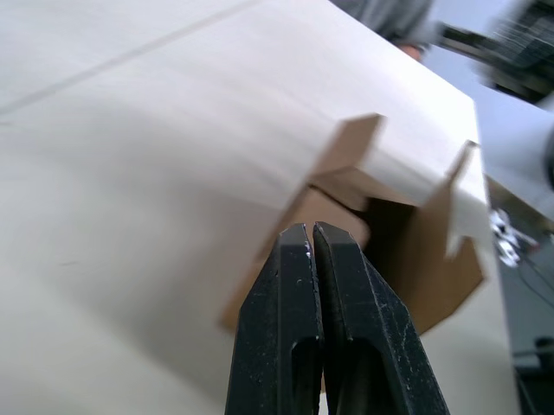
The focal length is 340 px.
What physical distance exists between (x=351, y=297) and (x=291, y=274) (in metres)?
0.01

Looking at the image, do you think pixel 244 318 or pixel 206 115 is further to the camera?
pixel 206 115

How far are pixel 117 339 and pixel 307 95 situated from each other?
28.6 centimetres

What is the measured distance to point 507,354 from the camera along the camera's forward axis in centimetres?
25.2

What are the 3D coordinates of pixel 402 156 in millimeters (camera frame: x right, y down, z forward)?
(133, -53, 362)

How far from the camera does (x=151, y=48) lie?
27.5cm

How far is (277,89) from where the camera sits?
32.9 centimetres

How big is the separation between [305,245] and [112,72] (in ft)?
0.75

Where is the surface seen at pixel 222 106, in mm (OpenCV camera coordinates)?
(-44, -79, 271)

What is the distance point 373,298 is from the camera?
0.06 metres

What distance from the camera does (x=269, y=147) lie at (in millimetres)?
268

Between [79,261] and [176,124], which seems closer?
[79,261]

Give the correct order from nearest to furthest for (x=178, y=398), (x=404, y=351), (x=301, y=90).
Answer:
(x=404, y=351)
(x=178, y=398)
(x=301, y=90)

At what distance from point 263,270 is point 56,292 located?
0.11 m

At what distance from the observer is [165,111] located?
0.784ft

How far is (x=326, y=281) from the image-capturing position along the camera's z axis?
7.1cm

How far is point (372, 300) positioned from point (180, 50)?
0.29 meters

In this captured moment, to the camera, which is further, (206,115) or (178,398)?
(206,115)

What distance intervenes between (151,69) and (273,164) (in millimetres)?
119

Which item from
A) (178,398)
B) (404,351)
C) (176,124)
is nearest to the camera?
(404,351)

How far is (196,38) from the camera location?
1.046ft

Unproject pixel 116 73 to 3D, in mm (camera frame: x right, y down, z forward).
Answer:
(-113, -94, 240)

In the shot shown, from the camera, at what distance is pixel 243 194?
0.738 ft
